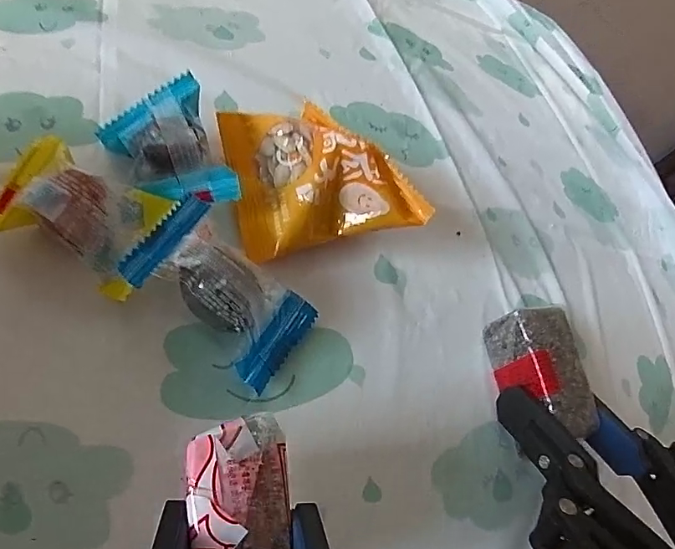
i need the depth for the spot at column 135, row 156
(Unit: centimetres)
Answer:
I'd estimate 17.7 cm.
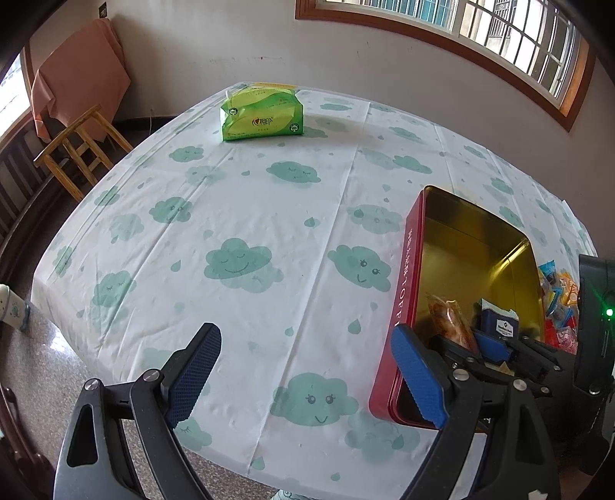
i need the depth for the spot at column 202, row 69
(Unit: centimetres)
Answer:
I'd estimate 102.6 cm.
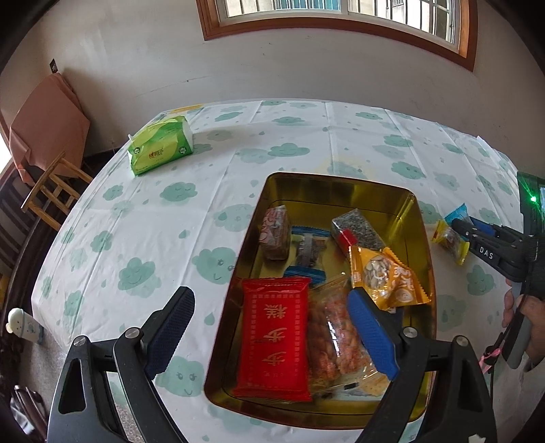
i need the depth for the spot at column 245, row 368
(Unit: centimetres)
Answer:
I'd estimate 13.7 cm.
